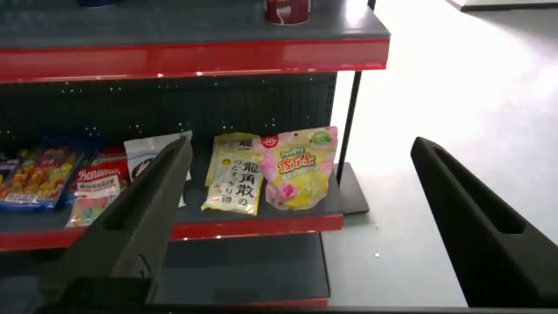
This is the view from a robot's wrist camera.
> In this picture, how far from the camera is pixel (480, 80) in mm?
2009 millimeters
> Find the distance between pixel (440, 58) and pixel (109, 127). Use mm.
2279 millimeters
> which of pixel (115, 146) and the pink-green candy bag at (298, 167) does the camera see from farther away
pixel (115, 146)
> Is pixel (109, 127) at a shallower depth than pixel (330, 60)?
no
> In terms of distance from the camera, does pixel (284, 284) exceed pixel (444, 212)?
yes
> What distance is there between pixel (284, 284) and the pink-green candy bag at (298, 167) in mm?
540 millimeters
